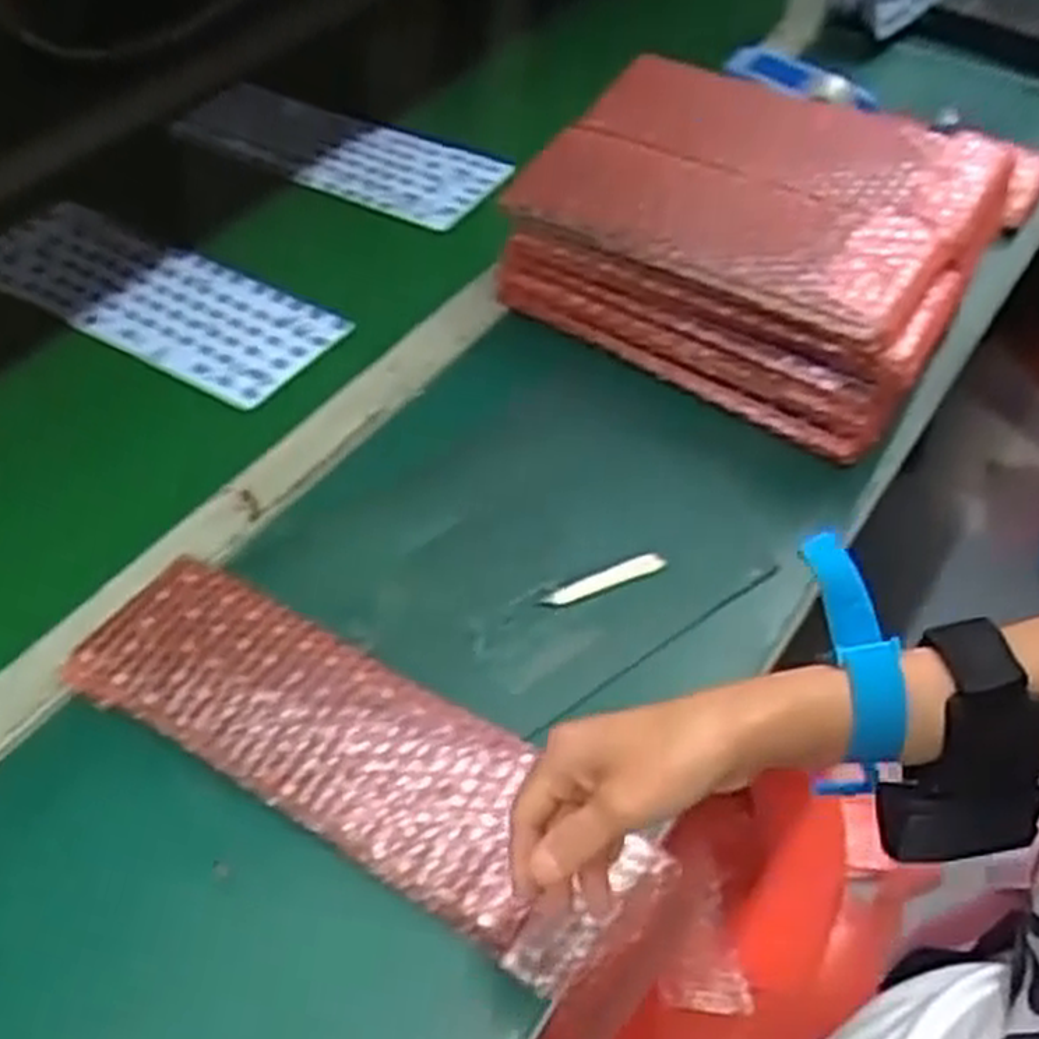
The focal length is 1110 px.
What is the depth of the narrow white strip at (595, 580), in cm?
66.6
